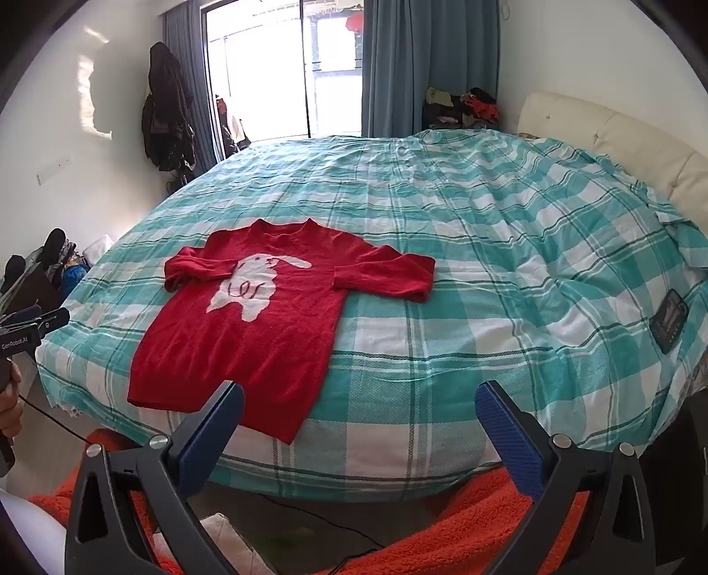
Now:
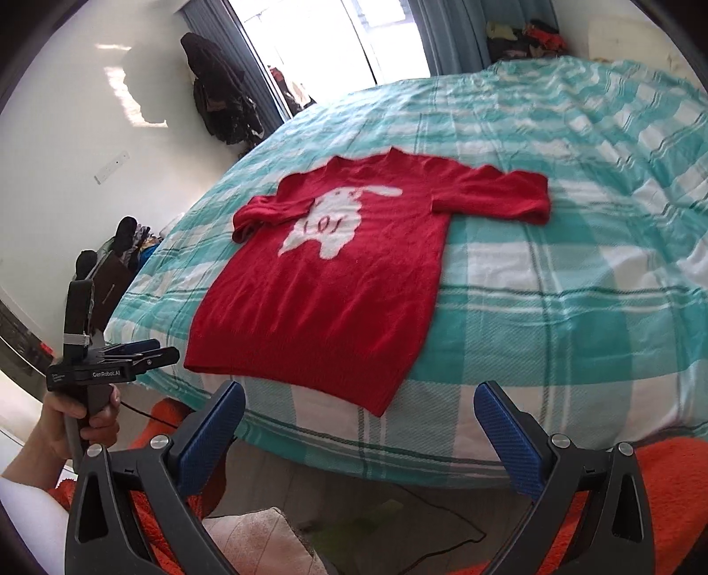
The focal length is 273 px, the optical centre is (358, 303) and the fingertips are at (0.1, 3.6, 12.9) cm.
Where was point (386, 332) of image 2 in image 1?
[292, 384]
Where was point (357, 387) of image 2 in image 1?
[272, 423]
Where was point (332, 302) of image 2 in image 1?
[252, 358]
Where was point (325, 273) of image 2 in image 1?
[245, 334]
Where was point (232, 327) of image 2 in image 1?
[169, 371]
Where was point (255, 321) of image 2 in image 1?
[189, 368]
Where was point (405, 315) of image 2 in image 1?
[305, 372]
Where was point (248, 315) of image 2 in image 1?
[182, 362]
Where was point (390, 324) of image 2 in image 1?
[295, 379]
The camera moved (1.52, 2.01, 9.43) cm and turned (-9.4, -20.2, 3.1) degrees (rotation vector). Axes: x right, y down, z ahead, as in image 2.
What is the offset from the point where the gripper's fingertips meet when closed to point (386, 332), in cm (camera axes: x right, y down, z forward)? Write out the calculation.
Match in image 1: (292, 384)
Lens distortion: small
Corrected for the turn = (292, 384) rotated by (9.4, 20.2, -3.1) degrees = (393, 336)
Parallax in x = 393 - 386 = 7 px, too small to triangulate
Depth by eye ≈ 24.7 cm
Right of the camera = (x - centre x) · depth / focal length = (386 - 358) · 24.7 / 273 = 2.5 cm
Down from the camera = (y - centre y) · depth / focal length = (332 - 303) · 24.7 / 273 = 2.6 cm
From the fingertips = (right, down, depth) - fingertips = (2.5, 2.6, 24.7) - (0.1, 3.6, 12.9) = (2.4, -1.0, 11.8) cm
If I closed now, would that point be between the fingertips? no
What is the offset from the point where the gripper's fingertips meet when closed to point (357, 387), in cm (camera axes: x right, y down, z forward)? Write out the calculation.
Match in image 1: (272, 423)
Lens distortion: too large to triangulate
Depth by eye ≈ 23.7 cm
Right of the camera ≈ 0.0 cm
Down from the camera ≈ 7.5 cm
From the fingertips = (right, down, depth) - fingertips = (0.0, 7.5, 23.7) - (0.1, 3.6, 12.9) = (-0.1, 3.9, 10.8) cm
If I closed now, would that point be between the fingertips? no
